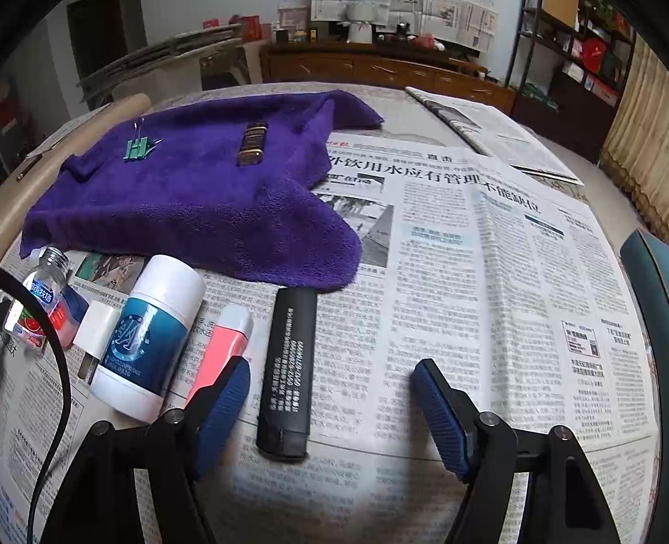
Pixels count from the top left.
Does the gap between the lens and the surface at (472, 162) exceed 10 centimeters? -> yes
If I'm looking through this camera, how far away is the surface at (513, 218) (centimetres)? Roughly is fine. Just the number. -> 19
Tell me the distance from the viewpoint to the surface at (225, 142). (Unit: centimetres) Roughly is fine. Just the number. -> 25
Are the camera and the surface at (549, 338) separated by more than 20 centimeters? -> no
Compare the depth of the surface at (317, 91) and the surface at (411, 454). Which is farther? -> surface at (317, 91)
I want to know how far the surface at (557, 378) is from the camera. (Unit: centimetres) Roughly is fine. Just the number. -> 11
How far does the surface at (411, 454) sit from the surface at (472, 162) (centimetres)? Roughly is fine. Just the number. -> 25
